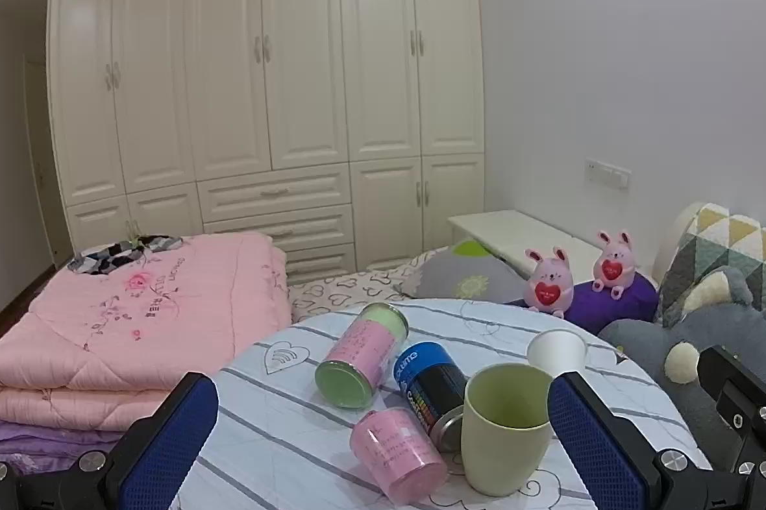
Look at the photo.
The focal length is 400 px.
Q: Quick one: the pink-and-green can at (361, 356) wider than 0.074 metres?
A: No.
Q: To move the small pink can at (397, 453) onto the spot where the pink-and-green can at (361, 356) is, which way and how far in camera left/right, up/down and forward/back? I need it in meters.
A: Left 0.033 metres, up 0.053 metres and forward 0.118 metres.
